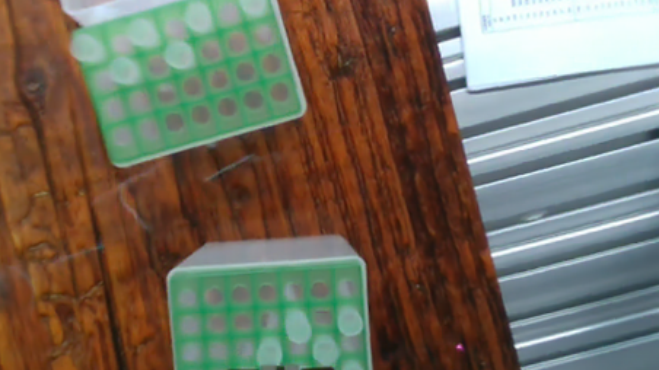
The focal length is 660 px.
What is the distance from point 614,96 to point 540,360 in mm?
224

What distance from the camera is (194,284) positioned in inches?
16.08

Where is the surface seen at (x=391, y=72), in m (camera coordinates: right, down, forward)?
(0.049, -0.090, 0.533)

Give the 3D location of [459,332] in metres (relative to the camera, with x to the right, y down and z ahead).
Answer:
(0.108, 0.123, 0.554)

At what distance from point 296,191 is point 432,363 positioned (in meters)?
0.184

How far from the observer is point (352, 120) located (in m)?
0.535

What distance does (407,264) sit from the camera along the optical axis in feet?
1.795

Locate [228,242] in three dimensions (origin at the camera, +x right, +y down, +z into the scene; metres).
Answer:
(-0.082, 0.047, 0.529)

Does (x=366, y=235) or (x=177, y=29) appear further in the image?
(x=366, y=235)

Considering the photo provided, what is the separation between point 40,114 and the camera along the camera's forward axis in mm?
522

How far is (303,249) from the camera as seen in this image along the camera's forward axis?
18.24 inches

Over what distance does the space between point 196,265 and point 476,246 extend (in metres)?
0.245

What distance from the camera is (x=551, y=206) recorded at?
55.1 centimetres

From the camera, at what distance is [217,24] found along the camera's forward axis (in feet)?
1.280

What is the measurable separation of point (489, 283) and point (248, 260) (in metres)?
0.223

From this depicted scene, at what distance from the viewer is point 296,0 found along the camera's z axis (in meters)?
0.524

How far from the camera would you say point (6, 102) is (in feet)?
1.707

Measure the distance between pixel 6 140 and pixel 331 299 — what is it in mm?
305

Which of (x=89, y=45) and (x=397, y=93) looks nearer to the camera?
(x=89, y=45)

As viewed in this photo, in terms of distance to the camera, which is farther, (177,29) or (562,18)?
(562,18)
